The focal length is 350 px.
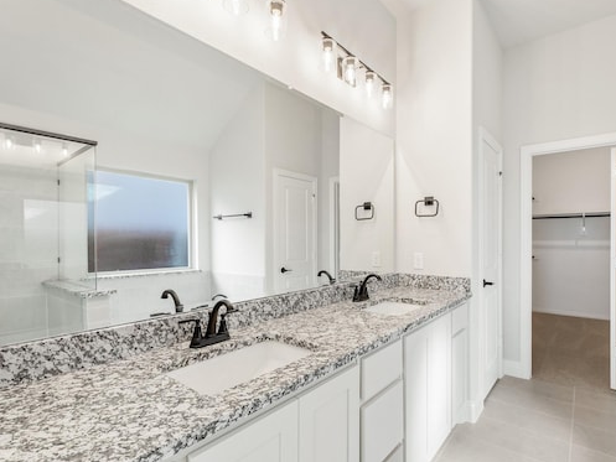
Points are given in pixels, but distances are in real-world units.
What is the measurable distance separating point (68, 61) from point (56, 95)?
0.12m

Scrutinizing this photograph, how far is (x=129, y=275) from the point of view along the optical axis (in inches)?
50.7

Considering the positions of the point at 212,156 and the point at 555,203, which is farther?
the point at 555,203

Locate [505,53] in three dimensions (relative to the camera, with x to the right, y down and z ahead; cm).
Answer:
(191, -172, 329)

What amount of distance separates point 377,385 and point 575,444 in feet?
5.43

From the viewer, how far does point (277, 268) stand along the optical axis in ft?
5.95

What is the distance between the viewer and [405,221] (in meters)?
2.76

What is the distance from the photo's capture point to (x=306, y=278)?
6.52ft

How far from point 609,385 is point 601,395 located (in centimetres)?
25

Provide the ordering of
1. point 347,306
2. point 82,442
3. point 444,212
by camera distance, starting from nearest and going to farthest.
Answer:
point 82,442
point 347,306
point 444,212

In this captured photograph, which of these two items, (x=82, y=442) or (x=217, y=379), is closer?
(x=82, y=442)

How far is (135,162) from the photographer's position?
1299 millimetres

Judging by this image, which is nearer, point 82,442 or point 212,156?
point 82,442

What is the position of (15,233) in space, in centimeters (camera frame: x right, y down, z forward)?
(-77, 1, 101)

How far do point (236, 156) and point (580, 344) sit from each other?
450 cm

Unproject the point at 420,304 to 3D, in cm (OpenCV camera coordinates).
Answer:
(70, 45, 213)

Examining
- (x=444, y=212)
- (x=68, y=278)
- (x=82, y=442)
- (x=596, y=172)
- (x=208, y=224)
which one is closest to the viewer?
(x=82, y=442)

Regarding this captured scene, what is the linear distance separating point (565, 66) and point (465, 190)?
171cm

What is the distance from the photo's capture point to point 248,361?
4.59ft

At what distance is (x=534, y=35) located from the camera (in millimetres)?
3024

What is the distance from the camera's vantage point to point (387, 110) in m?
2.72

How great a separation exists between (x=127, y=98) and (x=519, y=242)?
3192mm

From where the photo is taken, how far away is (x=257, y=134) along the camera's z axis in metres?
1.74
